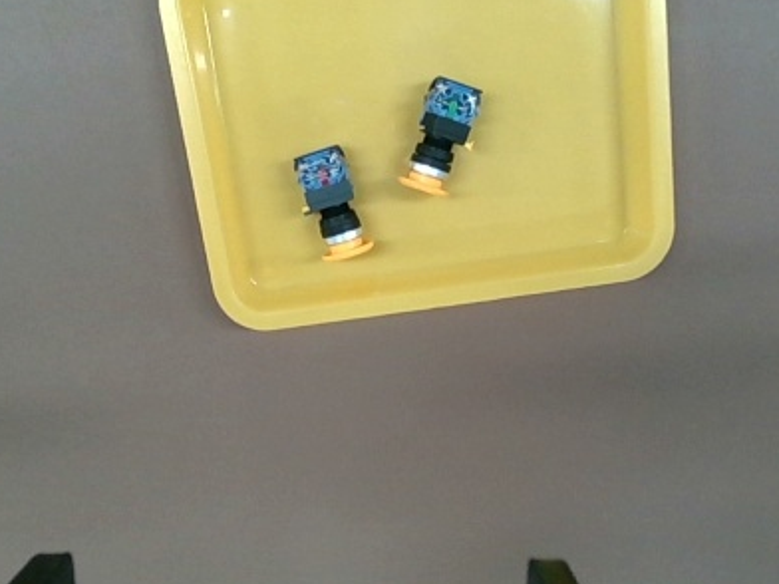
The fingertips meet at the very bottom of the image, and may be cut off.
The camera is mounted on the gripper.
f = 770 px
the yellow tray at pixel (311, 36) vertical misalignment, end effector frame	Up: 8in.
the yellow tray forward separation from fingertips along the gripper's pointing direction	16in.
